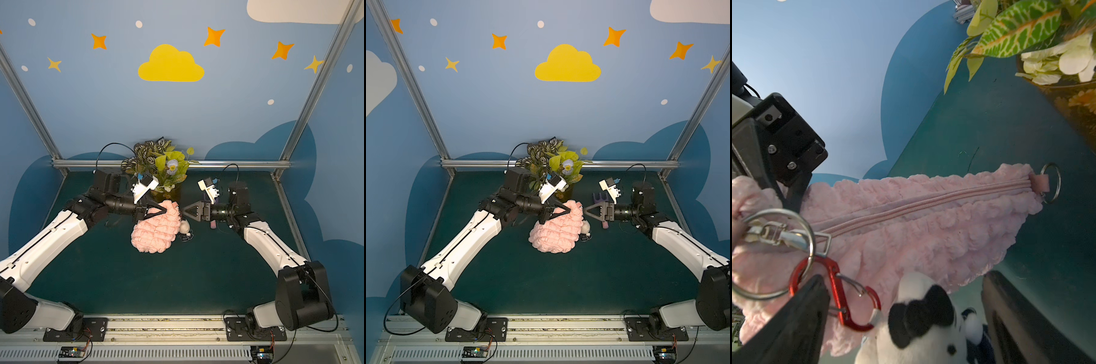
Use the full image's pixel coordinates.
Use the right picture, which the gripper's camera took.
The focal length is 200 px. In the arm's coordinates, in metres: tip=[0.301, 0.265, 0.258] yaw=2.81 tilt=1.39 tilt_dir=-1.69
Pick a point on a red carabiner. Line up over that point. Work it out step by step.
Red carabiner: pixel (840, 296)
Spot straight below the gripper: (1093, 352)
Gap right in the picture ≈ -0.045 m
Gap up in the picture ≈ 0.005 m
Picture right, in the arm's axes = (cos(yaw), sin(yaw)) = (cos(2.81), sin(2.81)) = (-0.946, 0.326)
Picture up, in the arm's axes = (-sin(yaw), cos(yaw)) = (-0.326, -0.946)
Move = gap right × picture right + gap up × picture up = -0.045 × (-0.946, 0.326) + 0.005 × (-0.326, -0.946) = (0.041, -0.019) m
New position = tip + move = (0.301, 0.265) + (0.041, -0.019) = (0.342, 0.246) m
Distance to move = √(0.041² + (-0.019)²) = 0.045 m
Lined up already (within 0.02 m)? 0.045 ≥ 0.02, so no
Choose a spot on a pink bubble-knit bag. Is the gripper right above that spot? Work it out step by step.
Pink bubble-knit bag: pixel (907, 220)
Spot straight below the gripper: (1093, 352)
Gap right in the picture ≈ -0.029 m
Gap up in the picture ≈ 0.063 m
Picture right, in the arm's axes = (cos(yaw), sin(yaw)) = (cos(2.81), sin(2.81)) = (-0.946, 0.326)
Picture up, in the arm's axes = (-sin(yaw), cos(yaw)) = (-0.326, -0.946)
Move = gap right × picture right + gap up × picture up = -0.029 × (-0.946, 0.326) + 0.063 × (-0.326, -0.946) = (0.007, -0.069) m
New position = tip + move = (0.301, 0.265) + (0.007, -0.069) = (0.308, 0.196) m
Distance to move = √(0.007² + (-0.069)²) = 0.069 m
Lined up (within 0.02 m)? 0.069 ≥ 0.02, so no
